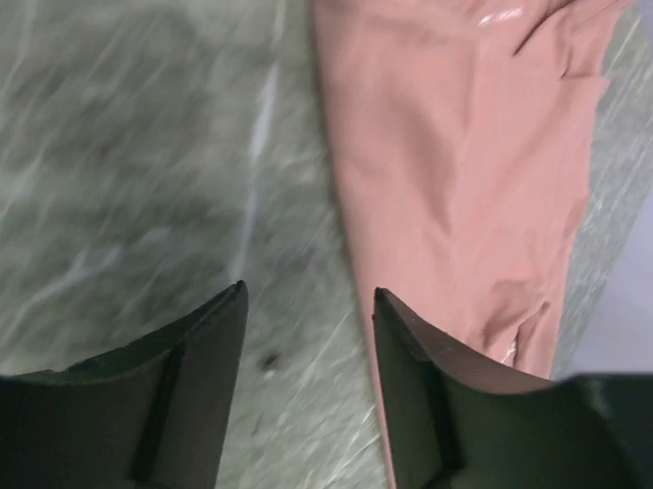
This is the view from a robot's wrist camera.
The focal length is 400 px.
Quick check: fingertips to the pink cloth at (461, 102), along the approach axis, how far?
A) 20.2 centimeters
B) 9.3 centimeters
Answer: B) 9.3 centimeters
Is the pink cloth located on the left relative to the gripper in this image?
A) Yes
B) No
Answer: B) No
